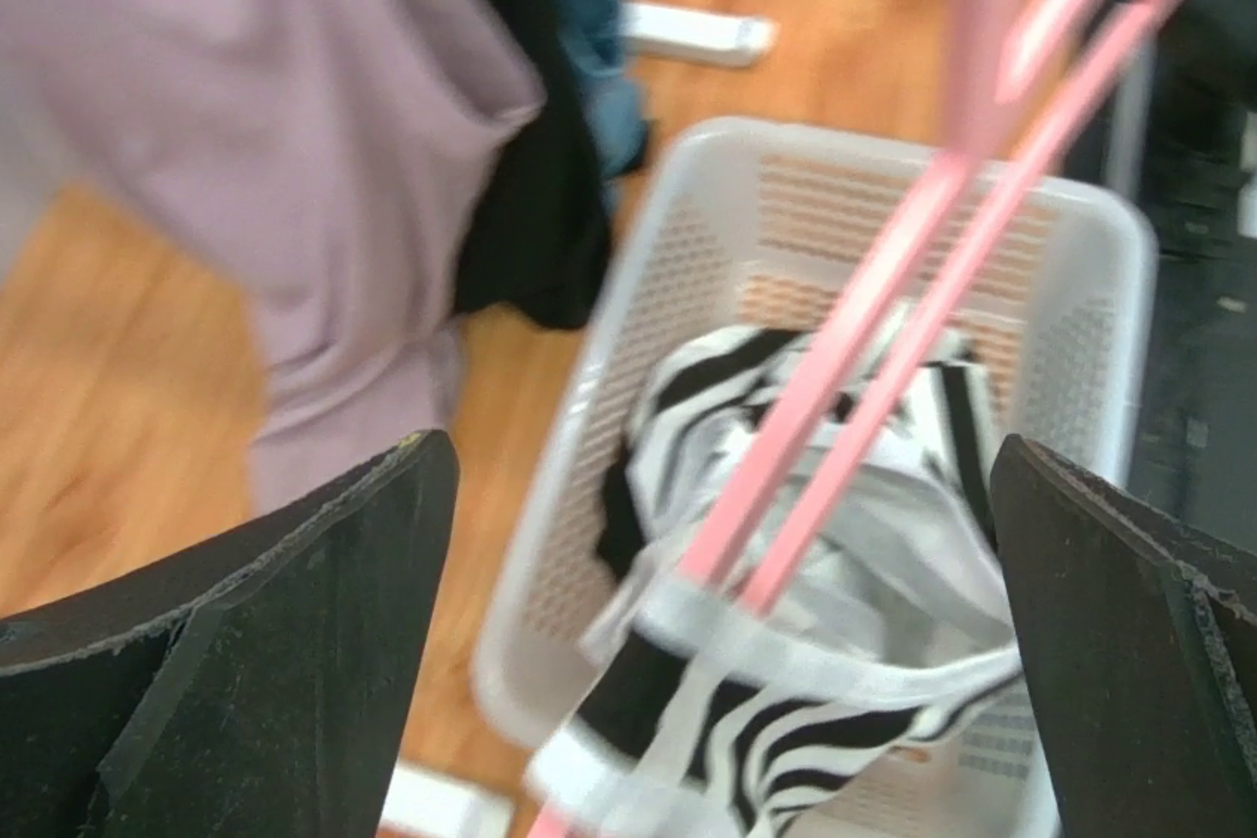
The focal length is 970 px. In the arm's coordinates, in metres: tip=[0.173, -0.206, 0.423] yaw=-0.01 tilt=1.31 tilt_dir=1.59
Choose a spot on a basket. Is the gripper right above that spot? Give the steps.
Basket: pixel (771, 194)
Going straight down, the gripper lands at: (829, 698)
Error right in the picture: about -0.022 m
Error up in the picture: about 0.280 m
Picture right, in the arm's axes = (cos(yaw), sin(yaw)) = (cos(-0.01), sin(-0.01)) = (1.000, -0.010)
Picture up, in the arm's axes = (-sin(yaw), cos(yaw)) = (0.010, 1.000)
Move = error right * picture right + error up * picture up = -0.022 * (1.000, -0.010) + 0.280 * (0.010, 1.000) = (-0.019, 0.280) m
Target = tip + move = (0.173, -0.206) + (-0.019, 0.280) = (0.154, 0.074) m
Length of the move = sqrt((-0.019)^2 + 0.280^2) = 0.281 m
Lined up (within 0.02 m)? 0.281 >= 0.02, so no
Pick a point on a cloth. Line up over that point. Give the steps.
Cloth: pixel (261, 52)
Going straight down, the gripper lands at: (829, 698)
Error right in the picture: about -0.223 m
Error up in the picture: about 0.239 m
Picture right, in the arm's axes = (cos(yaw), sin(yaw)) = (cos(-0.01), sin(-0.01)) = (1.000, -0.010)
Picture up, in the arm's axes = (-sin(yaw), cos(yaw)) = (0.010, 1.000)
Move = error right * picture right + error up * picture up = -0.223 * (1.000, -0.010) + 0.239 * (0.010, 1.000) = (-0.221, 0.241) m
Target = tip + move = (0.173, -0.206) + (-0.221, 0.241) = (-0.048, 0.035) m
Length of the move = sqrt((-0.221)^2 + 0.241^2) = 0.327 m
Lined up before moving (within 0.02 m)? 0.327 >= 0.02, so no
